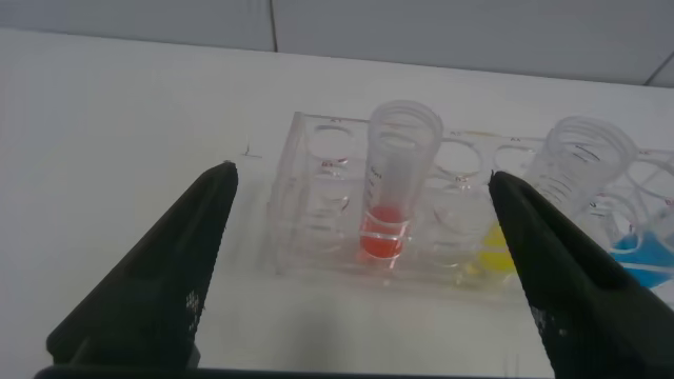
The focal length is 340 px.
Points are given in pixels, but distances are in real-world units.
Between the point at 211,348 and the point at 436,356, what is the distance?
0.131 m

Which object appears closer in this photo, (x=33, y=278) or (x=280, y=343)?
(x=280, y=343)

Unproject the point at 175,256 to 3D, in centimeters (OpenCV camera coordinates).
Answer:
(-3.8, 1.5, 8.1)

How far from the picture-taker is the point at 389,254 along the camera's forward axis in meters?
0.206

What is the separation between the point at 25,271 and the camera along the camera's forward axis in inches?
8.89

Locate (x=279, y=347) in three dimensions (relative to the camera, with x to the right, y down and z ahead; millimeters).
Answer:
(-32, 91, 199)

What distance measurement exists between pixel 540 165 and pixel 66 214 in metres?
0.308

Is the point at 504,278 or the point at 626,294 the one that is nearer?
the point at 626,294

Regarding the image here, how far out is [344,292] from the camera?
0.719 feet

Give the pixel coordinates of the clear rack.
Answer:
(316, 225)

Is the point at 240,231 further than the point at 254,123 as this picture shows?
No

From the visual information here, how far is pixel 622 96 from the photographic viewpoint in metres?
0.343

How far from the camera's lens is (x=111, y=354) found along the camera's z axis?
62 millimetres

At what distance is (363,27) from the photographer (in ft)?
1.132

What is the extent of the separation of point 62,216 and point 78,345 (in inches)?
9.65

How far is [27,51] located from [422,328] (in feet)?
1.603

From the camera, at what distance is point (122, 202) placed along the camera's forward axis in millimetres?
259

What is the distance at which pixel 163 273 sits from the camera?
0.076m
